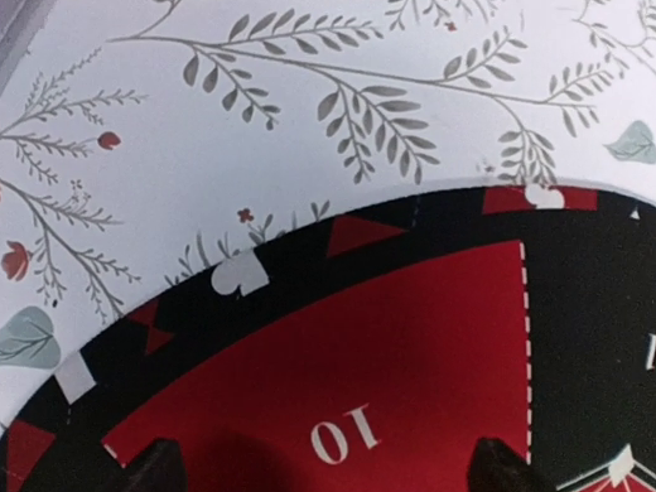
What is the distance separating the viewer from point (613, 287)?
12.6 cm

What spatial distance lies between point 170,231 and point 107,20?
75mm

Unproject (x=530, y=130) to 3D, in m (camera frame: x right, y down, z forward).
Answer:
(0.067, -0.038, 0.128)

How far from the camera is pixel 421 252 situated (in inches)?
4.67

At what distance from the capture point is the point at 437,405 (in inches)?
4.57

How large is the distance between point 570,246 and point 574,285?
1.3 cm

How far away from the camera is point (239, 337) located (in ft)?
0.365

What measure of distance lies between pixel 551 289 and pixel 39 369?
0.524 ft

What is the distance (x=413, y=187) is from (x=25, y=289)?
0.120m

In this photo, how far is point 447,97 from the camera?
0.125 m

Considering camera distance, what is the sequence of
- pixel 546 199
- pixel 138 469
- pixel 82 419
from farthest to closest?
1. pixel 546 199
2. pixel 82 419
3. pixel 138 469

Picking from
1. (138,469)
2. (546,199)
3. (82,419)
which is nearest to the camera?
(138,469)

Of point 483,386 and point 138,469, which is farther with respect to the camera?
point 483,386

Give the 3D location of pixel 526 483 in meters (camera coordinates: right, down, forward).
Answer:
(0.038, 0.046, 0.068)

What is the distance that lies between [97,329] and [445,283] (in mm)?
100

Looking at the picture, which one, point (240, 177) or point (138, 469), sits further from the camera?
point (240, 177)

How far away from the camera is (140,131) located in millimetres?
114

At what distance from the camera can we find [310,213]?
0.118m

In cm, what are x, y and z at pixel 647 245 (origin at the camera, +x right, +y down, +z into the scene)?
(11.8, 0.0, 12.9)

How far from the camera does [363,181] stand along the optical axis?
4.75 inches

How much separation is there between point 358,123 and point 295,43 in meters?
0.032

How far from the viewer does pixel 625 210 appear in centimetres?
12.8
